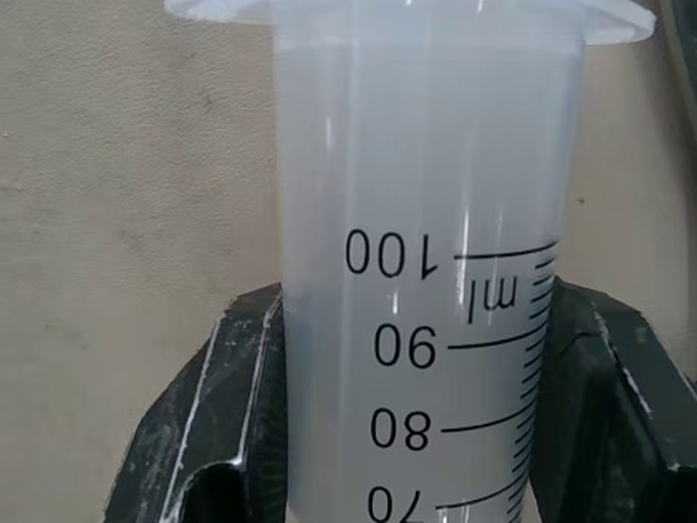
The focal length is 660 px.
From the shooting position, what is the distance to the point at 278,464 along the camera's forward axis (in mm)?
76

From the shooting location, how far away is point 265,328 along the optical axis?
0.077 metres

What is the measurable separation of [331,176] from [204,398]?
1.10 inches

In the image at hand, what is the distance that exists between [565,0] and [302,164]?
0.110ft

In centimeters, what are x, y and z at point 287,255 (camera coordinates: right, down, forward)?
(-0.7, -0.1, 7.8)

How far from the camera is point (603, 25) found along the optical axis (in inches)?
3.21

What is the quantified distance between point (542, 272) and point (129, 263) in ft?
0.245

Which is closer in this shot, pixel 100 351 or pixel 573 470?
pixel 573 470

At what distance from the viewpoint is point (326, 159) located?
73 mm

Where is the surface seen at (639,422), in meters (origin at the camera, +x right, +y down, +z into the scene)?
(0.029, 0.016, 0.065)

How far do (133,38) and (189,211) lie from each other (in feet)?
0.103

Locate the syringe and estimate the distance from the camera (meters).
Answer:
[427,292], 0.073 meters

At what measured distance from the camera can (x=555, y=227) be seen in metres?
0.076

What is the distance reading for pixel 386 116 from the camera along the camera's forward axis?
0.233 ft

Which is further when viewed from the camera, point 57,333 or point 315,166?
point 57,333

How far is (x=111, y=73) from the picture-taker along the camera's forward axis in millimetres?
113

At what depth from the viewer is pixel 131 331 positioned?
0.119 metres
